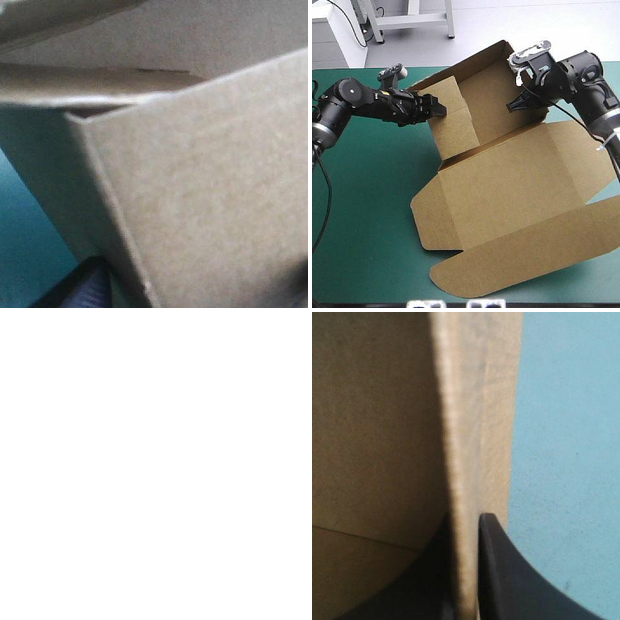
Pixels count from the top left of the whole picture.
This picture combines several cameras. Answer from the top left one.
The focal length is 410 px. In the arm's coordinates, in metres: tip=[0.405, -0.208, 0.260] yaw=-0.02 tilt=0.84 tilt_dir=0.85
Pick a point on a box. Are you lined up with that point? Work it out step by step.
Box: at (264, 163)
Spot straight below the gripper: (216, 283)
Offset right in the picture ≈ -0.009 m (as if seen from straight overhead; perspective puts the point's pixel right of the landing spot)
Offset up in the picture ≈ 0.028 m
Picture right, in the arm's axes = (cos(yaw), sin(yaw)) = (cos(-0.02), sin(-0.02)) = (1.000, -0.020)
Picture up, in the arm's axes = (-sin(yaw), cos(yaw)) = (0.020, 1.000)
Move = offset right × picture right + offset up × picture up = -0.009 × (1.000, -0.020) + 0.028 × (0.020, 1.000) = (-0.008, 0.028) m
Goal = tip + move = (0.405, -0.208) + (-0.008, 0.028) = (0.397, -0.180) m
Distance to move = √((-0.008)² + 0.028²) = 0.029 m
Lined up (within 0.02 m)? 0.029 ≥ 0.02, so no
